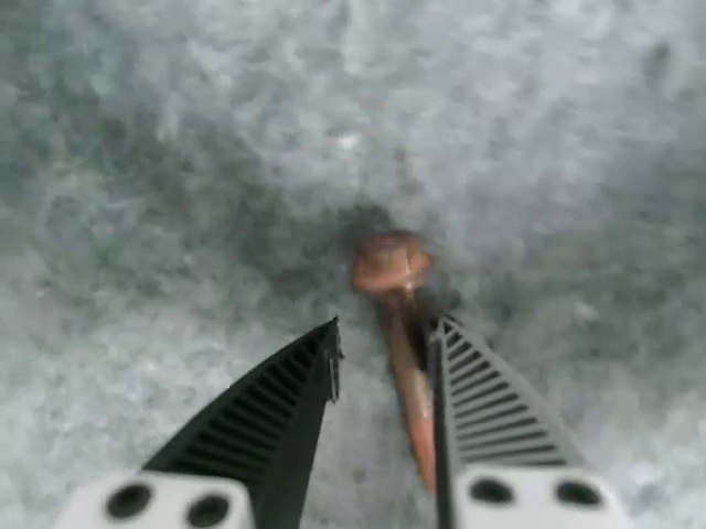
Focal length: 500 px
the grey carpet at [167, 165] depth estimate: 119 millimeters
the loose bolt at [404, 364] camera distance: 135 millimeters
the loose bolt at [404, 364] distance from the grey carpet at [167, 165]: 79 millimeters
